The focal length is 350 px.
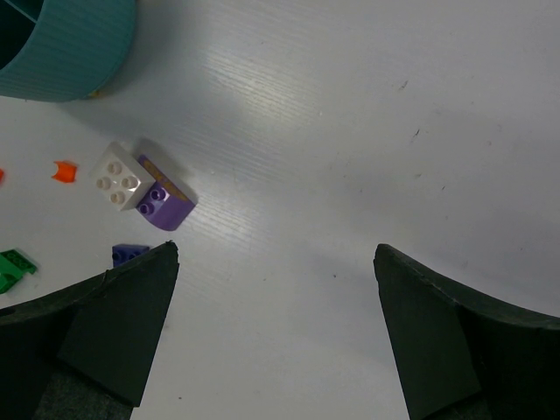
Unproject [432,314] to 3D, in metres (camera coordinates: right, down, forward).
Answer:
(0.038, 0.028, 0.089)

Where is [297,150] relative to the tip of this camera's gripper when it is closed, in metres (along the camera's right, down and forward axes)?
(0.013, -0.064, 0.119)

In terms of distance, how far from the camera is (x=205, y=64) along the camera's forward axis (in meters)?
0.274

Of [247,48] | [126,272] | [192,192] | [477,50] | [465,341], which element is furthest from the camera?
[192,192]

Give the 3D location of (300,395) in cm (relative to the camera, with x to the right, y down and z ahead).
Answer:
(1.2, 16.2, 29.5)

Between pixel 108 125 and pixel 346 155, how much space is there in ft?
0.681

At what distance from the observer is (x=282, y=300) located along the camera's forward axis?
287 mm

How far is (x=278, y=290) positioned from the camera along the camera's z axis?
28.7cm

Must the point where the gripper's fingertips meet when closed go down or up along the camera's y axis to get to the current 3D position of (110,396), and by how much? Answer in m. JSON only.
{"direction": "down", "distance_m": 0.034}

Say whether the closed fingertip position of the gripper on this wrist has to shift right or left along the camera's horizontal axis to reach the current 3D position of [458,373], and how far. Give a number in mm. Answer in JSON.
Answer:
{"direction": "right", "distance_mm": 44}

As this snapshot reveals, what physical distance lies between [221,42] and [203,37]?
16mm

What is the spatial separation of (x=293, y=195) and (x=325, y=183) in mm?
27

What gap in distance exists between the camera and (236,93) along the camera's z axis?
272 mm

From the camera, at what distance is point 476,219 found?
0.247m

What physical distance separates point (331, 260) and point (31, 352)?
0.737ft

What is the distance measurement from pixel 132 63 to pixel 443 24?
24.3 cm

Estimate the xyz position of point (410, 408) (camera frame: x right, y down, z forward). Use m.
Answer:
(0.039, 0.063, 0.107)

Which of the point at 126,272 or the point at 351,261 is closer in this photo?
the point at 126,272

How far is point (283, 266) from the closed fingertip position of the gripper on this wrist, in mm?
137

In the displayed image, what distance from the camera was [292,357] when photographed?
0.292m

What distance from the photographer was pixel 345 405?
28.8cm

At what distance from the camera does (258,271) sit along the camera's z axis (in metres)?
0.288

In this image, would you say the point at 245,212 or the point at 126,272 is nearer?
the point at 126,272

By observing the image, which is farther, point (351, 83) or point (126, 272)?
point (351, 83)

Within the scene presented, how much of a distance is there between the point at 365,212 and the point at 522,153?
11.4cm

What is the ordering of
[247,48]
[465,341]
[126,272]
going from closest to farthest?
[465,341] < [126,272] < [247,48]

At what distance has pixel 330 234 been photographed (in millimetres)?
271
